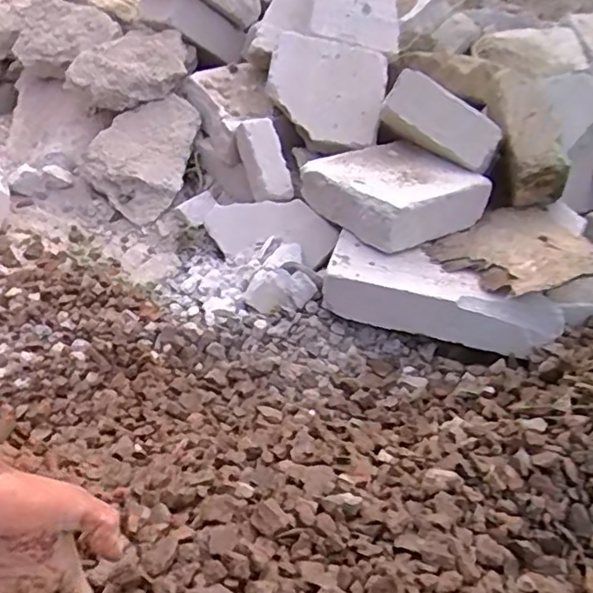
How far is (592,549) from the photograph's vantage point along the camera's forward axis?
0.52 metres

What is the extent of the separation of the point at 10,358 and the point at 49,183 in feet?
1.22

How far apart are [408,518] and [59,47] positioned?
1.07 meters

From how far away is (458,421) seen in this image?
0.69 metres

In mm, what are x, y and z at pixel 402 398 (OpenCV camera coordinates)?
(142, 137, 808)

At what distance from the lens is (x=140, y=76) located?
106.5 centimetres

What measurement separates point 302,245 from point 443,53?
0.50 m

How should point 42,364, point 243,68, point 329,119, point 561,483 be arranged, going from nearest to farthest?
1. point 561,483
2. point 42,364
3. point 329,119
4. point 243,68

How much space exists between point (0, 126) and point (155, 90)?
1.161 ft

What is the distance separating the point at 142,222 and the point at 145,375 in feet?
1.06

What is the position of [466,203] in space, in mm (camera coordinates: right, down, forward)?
(255, -139, 906)

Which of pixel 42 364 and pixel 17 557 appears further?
pixel 42 364

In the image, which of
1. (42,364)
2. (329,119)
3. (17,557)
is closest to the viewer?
(17,557)

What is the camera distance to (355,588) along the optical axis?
42.4cm

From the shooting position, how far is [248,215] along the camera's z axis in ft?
3.25

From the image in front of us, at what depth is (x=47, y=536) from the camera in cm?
39.1

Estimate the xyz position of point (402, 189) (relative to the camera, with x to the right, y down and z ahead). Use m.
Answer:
(0.156, -0.157, 0.889)

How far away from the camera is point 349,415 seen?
0.79 m

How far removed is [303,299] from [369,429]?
24.3 centimetres

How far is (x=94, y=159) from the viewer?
40.32 inches

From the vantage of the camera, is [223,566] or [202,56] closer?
[223,566]

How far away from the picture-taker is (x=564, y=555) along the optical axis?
512 millimetres

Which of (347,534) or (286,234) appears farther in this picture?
(286,234)
